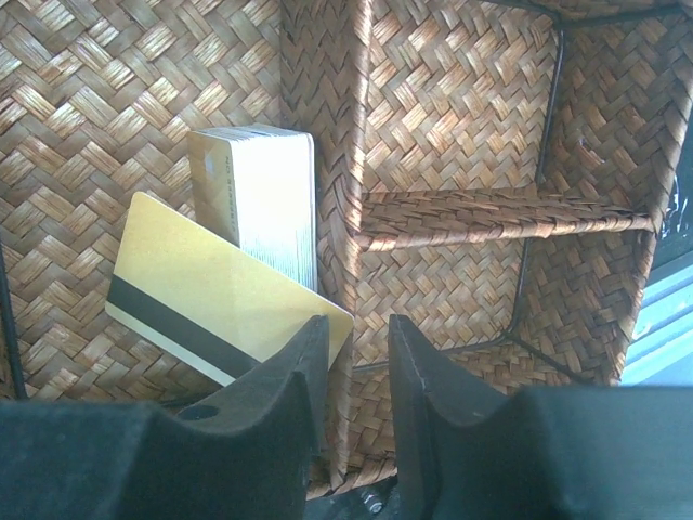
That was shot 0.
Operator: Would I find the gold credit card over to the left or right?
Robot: Left
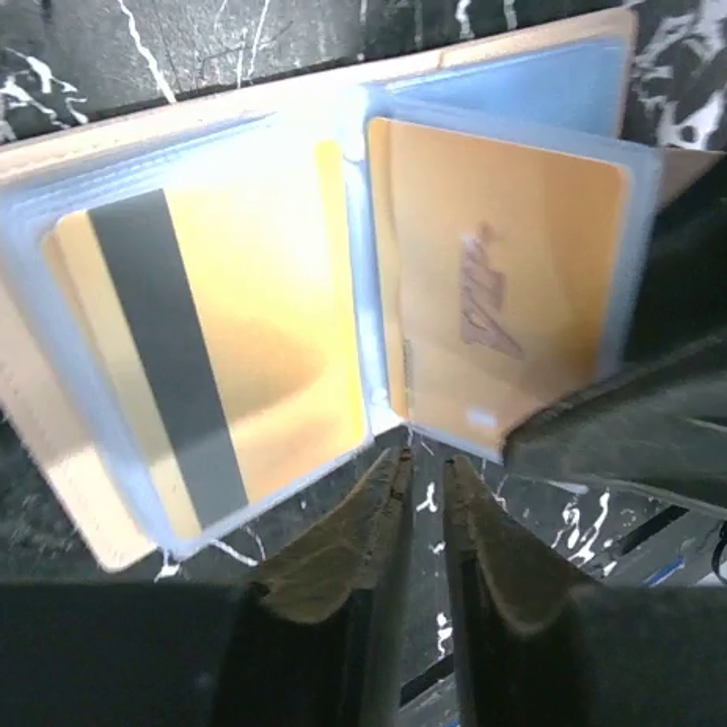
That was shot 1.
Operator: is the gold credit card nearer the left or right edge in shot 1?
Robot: Right
